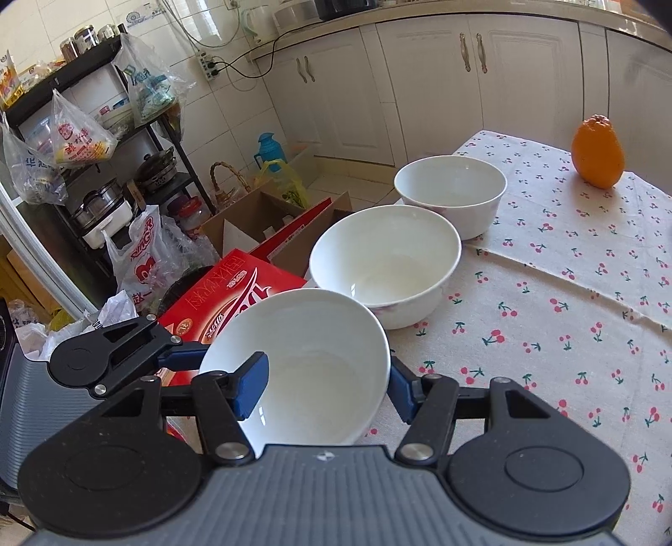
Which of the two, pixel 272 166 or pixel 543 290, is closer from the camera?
pixel 543 290

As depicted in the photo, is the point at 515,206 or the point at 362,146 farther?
the point at 362,146

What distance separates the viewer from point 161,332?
186 millimetres

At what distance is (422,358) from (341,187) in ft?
4.861

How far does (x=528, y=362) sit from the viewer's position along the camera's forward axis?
18.3 centimetres

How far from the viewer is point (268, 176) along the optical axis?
1.245 metres

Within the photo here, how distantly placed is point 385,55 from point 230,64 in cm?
86.1

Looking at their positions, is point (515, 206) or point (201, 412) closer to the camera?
point (201, 412)

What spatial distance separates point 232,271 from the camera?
1.975 ft

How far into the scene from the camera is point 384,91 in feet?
3.582

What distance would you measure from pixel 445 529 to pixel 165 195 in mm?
1411

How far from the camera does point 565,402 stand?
0.501 feet

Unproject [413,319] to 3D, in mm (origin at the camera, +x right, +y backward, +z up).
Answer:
(63, -216, -23)

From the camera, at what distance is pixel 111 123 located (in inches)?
35.15

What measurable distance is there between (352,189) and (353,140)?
0.827 ft

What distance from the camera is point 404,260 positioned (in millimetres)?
263

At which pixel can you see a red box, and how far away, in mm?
(235, 290), 557 mm

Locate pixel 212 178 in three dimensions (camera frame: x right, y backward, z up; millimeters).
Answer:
(-607, -1536, 589)
